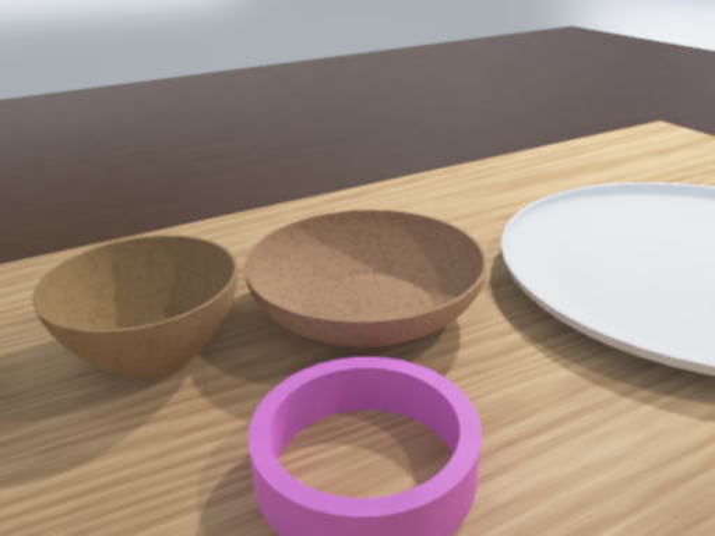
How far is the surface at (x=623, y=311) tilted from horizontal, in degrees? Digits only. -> 0
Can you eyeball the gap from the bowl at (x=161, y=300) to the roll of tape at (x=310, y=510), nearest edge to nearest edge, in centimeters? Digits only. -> 5
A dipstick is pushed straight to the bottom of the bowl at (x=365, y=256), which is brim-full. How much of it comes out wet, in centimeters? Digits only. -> 3
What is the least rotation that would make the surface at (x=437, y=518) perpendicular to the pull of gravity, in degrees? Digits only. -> 90
